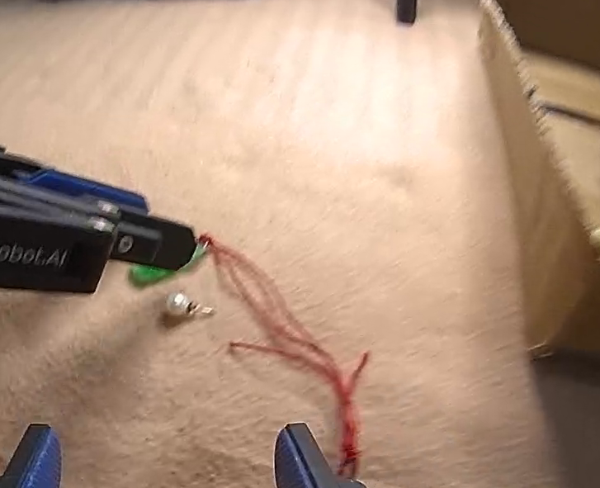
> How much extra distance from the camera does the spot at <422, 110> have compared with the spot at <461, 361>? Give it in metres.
0.098 m
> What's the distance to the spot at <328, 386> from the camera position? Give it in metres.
0.168 m
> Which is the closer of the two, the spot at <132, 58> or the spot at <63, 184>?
the spot at <63, 184>
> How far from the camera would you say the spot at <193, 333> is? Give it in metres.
0.180 m
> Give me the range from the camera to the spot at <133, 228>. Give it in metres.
0.162 m
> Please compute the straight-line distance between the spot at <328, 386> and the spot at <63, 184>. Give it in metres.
0.117 m
